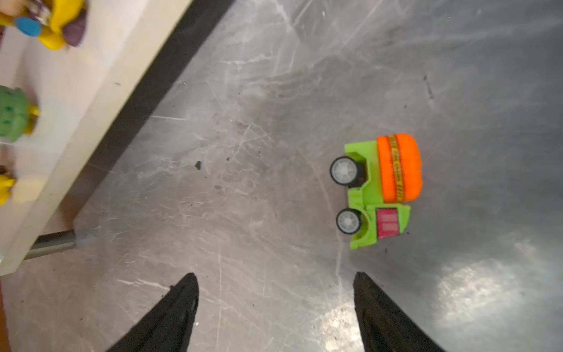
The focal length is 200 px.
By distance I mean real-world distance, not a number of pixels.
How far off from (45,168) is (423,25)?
0.895 ft

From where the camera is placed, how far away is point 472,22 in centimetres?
9.4

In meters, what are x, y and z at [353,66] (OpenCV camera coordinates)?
(0.047, -0.058, 0.118)

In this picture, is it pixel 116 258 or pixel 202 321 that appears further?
pixel 116 258

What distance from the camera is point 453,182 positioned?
9.7 centimetres

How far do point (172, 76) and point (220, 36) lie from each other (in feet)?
0.203

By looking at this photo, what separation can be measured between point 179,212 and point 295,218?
0.373 feet

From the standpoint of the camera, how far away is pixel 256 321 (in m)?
0.144

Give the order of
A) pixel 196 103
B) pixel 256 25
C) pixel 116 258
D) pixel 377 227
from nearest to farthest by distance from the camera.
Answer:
pixel 377 227, pixel 256 25, pixel 196 103, pixel 116 258

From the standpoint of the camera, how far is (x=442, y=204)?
9.8 cm

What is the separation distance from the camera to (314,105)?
0.128 metres

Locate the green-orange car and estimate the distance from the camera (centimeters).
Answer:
(377, 188), 9.0 centimeters

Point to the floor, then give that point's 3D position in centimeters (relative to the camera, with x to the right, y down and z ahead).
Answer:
(244,182), at (-2.4, 0.9, 15.1)

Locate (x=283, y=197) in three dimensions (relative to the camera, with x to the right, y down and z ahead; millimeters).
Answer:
(6, 18, 136)

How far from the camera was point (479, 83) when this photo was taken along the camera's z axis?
9.3 cm

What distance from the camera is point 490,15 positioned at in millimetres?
92

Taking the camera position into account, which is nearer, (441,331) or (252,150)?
(441,331)

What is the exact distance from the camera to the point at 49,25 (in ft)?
0.396

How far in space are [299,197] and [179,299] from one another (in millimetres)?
82
